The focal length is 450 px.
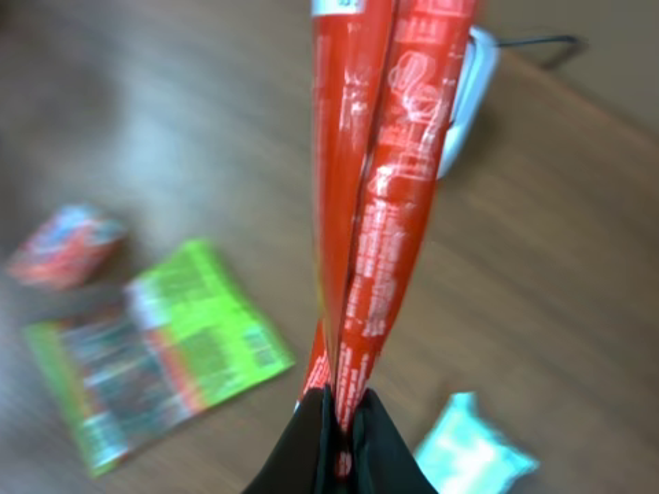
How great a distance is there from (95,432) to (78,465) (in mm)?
33

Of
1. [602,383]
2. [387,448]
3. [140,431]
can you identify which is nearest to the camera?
[387,448]

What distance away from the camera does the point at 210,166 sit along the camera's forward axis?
441 millimetres

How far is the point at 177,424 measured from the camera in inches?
15.42

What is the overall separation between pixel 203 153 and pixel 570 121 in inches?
15.29

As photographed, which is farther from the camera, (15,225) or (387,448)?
(15,225)

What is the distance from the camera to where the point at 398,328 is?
41.7cm

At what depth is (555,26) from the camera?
0.432 meters

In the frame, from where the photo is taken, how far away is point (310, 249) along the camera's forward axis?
42.9 centimetres

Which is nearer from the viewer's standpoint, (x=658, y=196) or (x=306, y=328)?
(x=306, y=328)

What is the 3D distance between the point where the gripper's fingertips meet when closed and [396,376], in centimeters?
32.9

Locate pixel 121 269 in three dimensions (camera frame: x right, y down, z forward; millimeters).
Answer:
(-192, 21, 417)

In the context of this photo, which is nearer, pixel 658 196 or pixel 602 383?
pixel 602 383

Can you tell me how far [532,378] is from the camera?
16.26 inches

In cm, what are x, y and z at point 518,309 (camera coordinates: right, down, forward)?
(18.3, 6.1, 42.6)

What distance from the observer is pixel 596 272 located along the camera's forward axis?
438 mm

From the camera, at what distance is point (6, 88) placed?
1.472ft

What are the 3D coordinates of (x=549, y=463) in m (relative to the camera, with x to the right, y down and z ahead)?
(0.201, 0.197, 0.398)

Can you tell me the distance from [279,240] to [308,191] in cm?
5.7

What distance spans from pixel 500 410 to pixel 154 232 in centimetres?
36.4

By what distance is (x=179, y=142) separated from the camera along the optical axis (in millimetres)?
445

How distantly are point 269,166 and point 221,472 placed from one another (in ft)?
0.928

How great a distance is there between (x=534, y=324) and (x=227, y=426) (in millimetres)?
301

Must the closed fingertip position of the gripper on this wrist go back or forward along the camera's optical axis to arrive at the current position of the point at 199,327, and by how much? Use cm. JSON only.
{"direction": "forward", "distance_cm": 30.0}

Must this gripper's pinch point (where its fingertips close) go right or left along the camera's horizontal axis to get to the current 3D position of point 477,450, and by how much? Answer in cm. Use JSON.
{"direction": "right", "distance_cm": 12.3}

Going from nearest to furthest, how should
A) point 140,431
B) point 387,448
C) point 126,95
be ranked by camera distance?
point 387,448, point 140,431, point 126,95

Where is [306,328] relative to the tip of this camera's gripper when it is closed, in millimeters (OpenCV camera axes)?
(-23, 41, 317)
